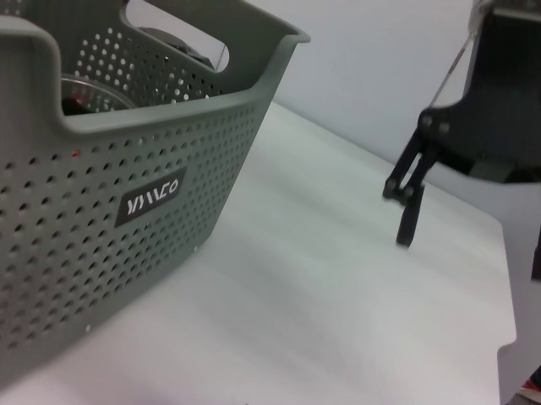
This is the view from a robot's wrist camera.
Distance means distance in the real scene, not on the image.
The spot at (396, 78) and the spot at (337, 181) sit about 9.4 in from each other.
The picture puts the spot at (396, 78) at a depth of 32.5 in.
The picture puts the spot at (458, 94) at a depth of 31.3 in.
